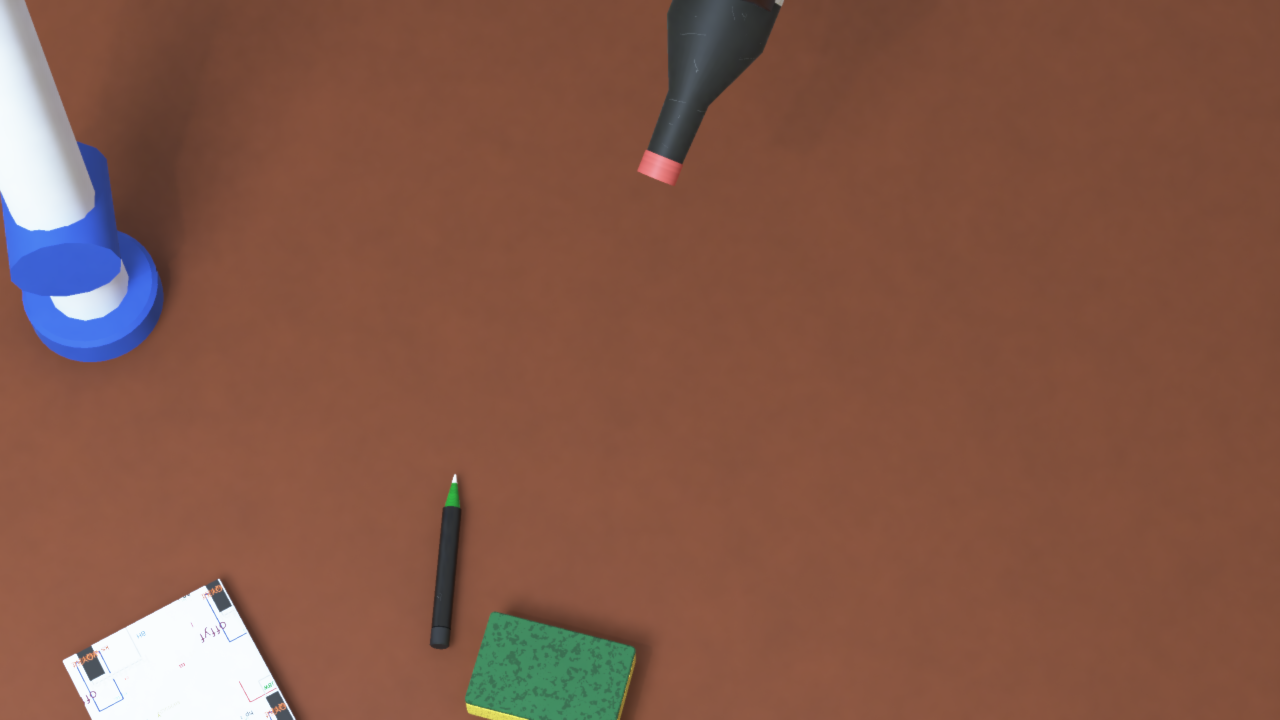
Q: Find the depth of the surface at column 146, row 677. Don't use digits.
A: Six feet
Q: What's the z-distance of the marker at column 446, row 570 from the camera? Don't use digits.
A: Six feet
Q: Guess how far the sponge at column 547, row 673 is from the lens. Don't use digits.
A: Six feet
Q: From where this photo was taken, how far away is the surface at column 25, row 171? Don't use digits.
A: Six feet
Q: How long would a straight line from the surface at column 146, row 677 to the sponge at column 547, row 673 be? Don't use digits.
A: One foot
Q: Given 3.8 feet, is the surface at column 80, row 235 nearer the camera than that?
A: No
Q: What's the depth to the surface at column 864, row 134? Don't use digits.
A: Seven feet
